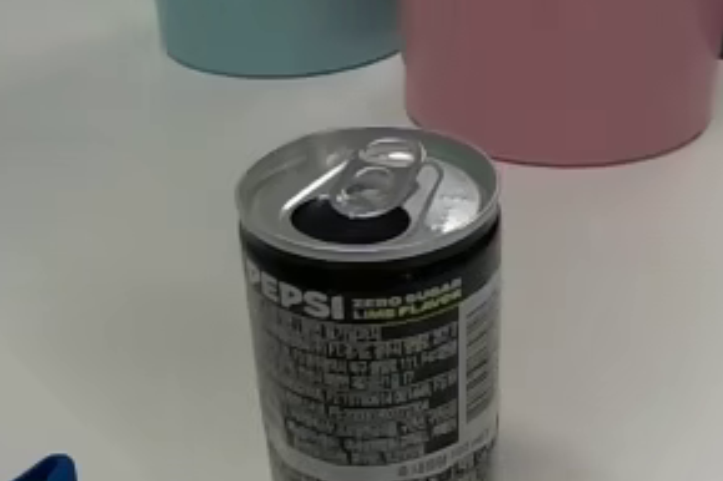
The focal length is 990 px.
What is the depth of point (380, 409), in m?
0.188
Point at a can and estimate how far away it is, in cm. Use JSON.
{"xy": [372, 297], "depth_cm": 17.5}
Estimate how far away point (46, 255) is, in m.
0.365
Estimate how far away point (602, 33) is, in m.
0.391
